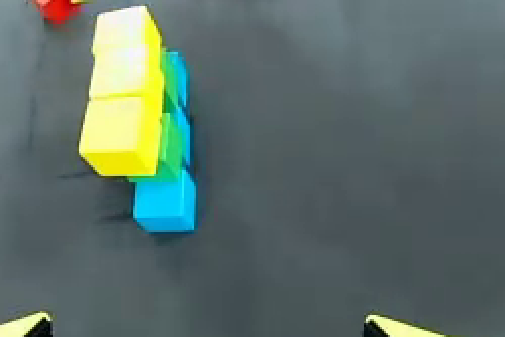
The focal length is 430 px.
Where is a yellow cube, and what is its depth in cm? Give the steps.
Pixel: (120, 126)
Endpoints: (81, 136), (160, 136)
Size in the image = 160 − 81 = 79 px
True size ≈ 3.9 cm
Depth = focal length × true size ÷ size in the image = 430 × 3.9 ÷ 79 = 21.2 cm
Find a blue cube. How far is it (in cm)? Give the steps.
Pixel: (166, 202)
Endpoints: (164, 182), (164, 233)
Size in the image = 233 − 182 = 51 px
True size ≈ 3.1 cm
Depth = focal length × true size ÷ size in the image = 430 × 3.1 ÷ 51 = 26.1 cm
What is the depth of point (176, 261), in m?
0.257
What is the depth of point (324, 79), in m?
0.290
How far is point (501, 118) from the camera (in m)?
0.249
